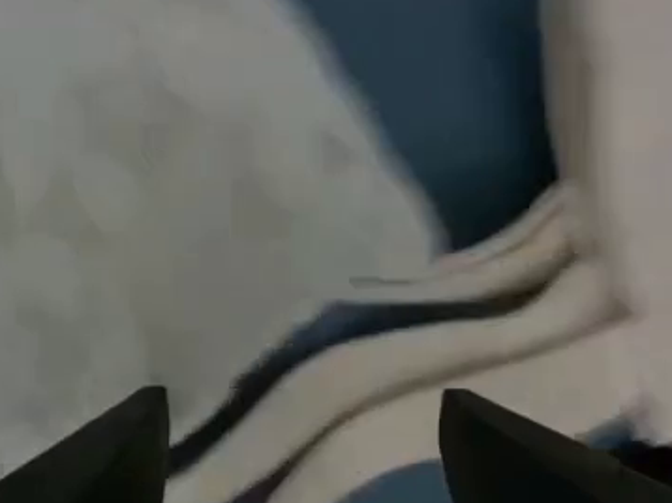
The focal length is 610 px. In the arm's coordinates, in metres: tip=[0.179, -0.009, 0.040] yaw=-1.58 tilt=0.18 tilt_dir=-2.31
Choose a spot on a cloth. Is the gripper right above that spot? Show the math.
Cloth: at (23, 171)
Going straight down, the gripper lands at: (277, 296)
Error right in the image: about -0.056 m
Error up in the image: about 0.035 m
Image right, in the arm's axes = (cos(yaw), sin(yaw)) = (cos(-1.58), sin(-1.58)) = (-0.009, -1.000)
Image up, in the arm's axes = (-sin(yaw), cos(yaw)) = (1.000, -0.009)
Move = error right * image right + error up * image up = -0.056 * (-0.009, -1.000) + 0.035 * (1.000, -0.009) = (0.036, 0.056) m
Target = tip + move = (0.179, -0.009) + (0.036, 0.056) = (0.215, 0.047) m
Length of the move = sqrt(0.036^2 + 0.056^2) = 0.067 m
Lined up (within 0.02 m)? 0.067 >= 0.02, so no
